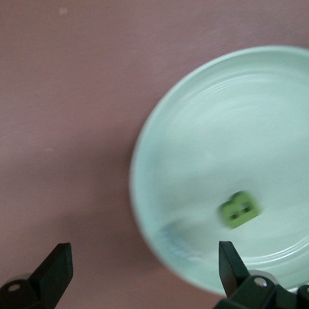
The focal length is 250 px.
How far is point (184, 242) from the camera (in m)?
0.22
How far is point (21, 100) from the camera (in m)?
0.21
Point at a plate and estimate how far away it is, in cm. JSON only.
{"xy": [277, 115], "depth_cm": 20.1}
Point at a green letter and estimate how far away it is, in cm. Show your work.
Location: (239, 209)
Opposite edges: (220, 220), (254, 199)
Size in the image = √((254 - 220)² + (220 - 199)²) = 40 px
Physical size ≈ 3.3 cm
Distance from the camera = focal length × physical size / size in the image = 250 × 3.3 / 40 = 20.6 cm
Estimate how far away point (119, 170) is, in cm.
21.6
